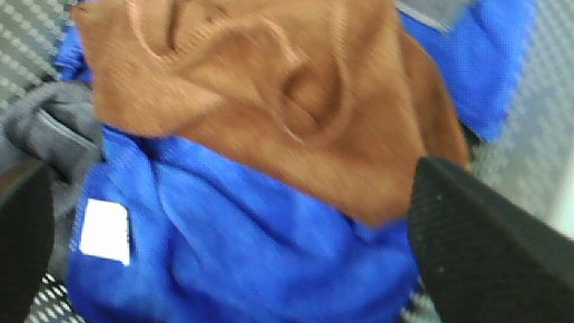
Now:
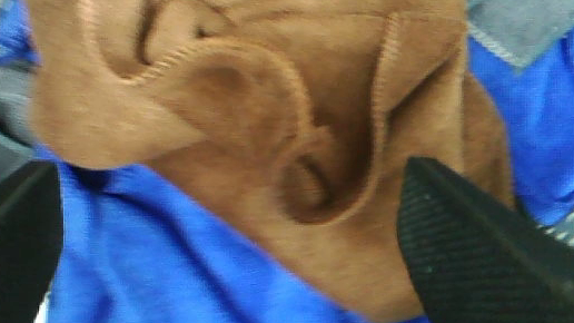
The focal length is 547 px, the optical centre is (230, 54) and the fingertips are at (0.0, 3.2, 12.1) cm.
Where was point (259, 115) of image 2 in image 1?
[260, 71]
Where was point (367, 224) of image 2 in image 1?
[353, 146]
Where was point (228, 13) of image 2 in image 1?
[227, 10]
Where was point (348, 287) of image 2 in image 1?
[349, 199]
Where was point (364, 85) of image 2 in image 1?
[328, 41]
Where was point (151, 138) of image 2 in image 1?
[187, 106]
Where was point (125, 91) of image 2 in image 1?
[164, 74]
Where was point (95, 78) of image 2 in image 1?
[140, 68]
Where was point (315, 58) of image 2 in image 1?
[291, 29]
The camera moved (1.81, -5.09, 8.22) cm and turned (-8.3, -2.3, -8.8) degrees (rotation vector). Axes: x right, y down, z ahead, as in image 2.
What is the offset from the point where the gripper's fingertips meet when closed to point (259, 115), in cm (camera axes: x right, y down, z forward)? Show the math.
Same point in image 1: (260, 71)
Lens distortion: small
Corrected for the turn = (260, 71) rotated by (8.3, 2.3, 8.8) degrees = (285, -2)
Disparity in y = -2 − 115 = -117 px
Pixels from centre = -2 − 54 = -56 px
Depth = (focal length × move down − pixels from centre × move ahead) ÷ disparity = (547 × (-5.09) − (-56) × 8.22) ÷ (-117) = (-2784.23 − (-460.32)) ÷ (-117) = -2323.91 ÷ (-117) = 19.9 cm
Right of the camera = (x − centre x) × depth ÷ focal length = (259 − 230) × 19.9 ÷ 547 = 1.1 cm
Down from the camera = (y − centre y) × depth ÷ focal length = (115 − 54) × 19.9 ÷ 547 = 2.2 cm
Offset = (right, down, depth) − fingertips = (1.1, 2.2, 19.9) − (0.0, 3.2, 12.1) = (1.1, -1.0, 7.8) cm
Between the fingers? no
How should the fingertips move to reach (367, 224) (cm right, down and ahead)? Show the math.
Same point in image 1: (353, 146)
Lens distortion: small
Corrected for the turn = (353, 146) rotated by (8.3, 2.3, 8.8) degrees = (365, 86)
Disparity in y = 86 − 224 = -138 px
Pixels from centre = 86 − 54 = 32 px
Depth = (focal length × move down − pixels from centre × move ahead) ÷ disparity = (547 × (-5.09) − 32 × 8.22) ÷ (-138) = (-2784.23 − 263.04) ÷ (-138) = -3047.27 ÷ (-138) = 22.1 cm
Right of the camera = (x − centre x) × depth ÷ focal length = (367 − 230) × 22.1 ÷ 547 = 5.5 cm
Down from the camera = (y − centre y) × depth ÷ focal length = (224 − 54) × 22.1 ÷ 547 = 6.9 cm
Offset = (right, down, depth) − fingertips = (5.5, 6.9, 22.1) − (0.0, 3.2, 12.1) = (5.5, 3.7, 10.0) cm
Between the fingers? no
